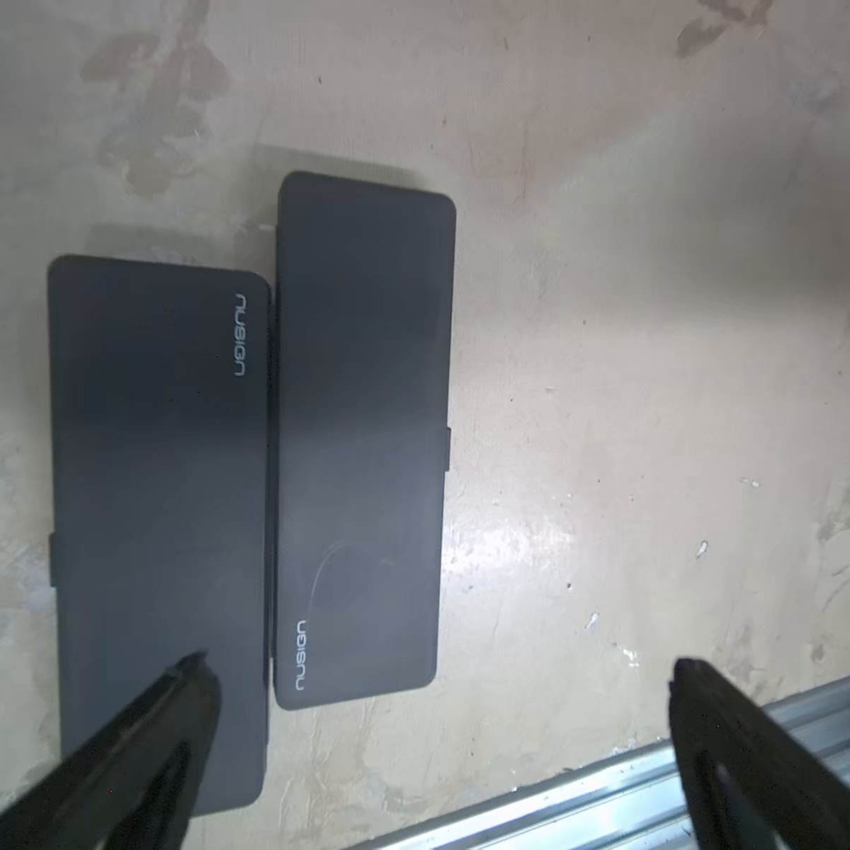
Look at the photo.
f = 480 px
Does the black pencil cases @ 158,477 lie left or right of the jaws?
left
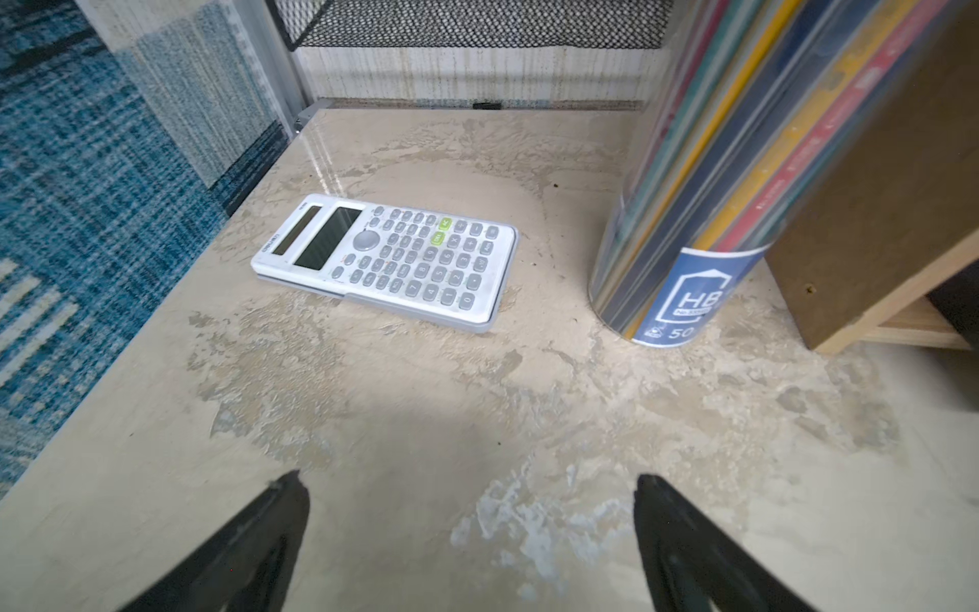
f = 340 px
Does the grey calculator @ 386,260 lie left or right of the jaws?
left
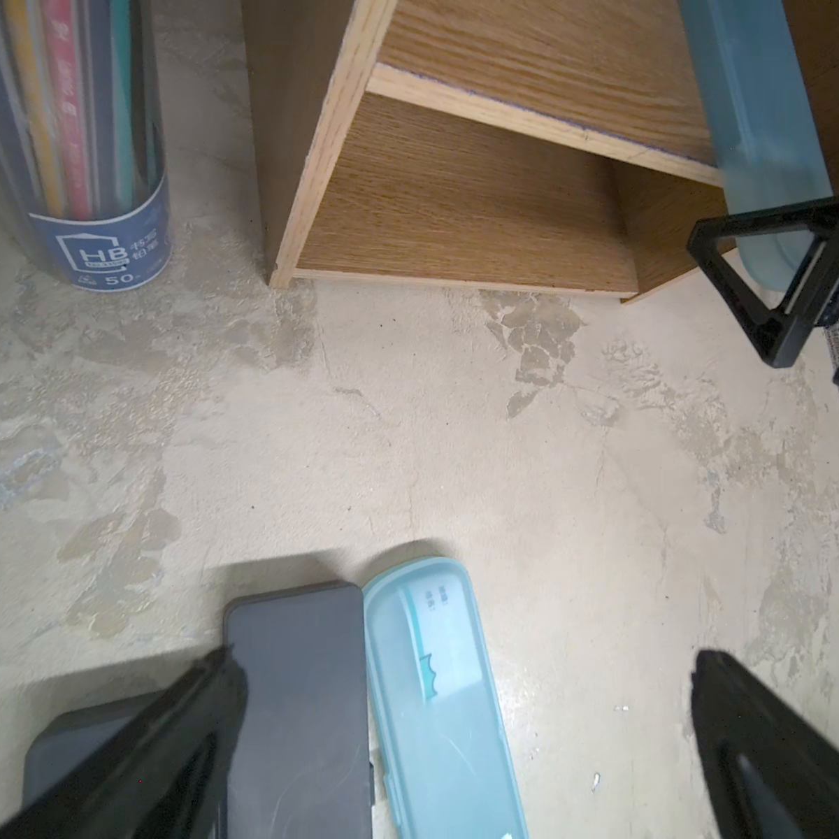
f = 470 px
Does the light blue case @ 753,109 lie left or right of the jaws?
right
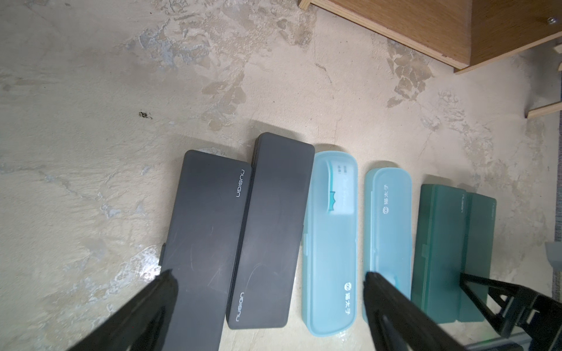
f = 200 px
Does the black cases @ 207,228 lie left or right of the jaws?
left
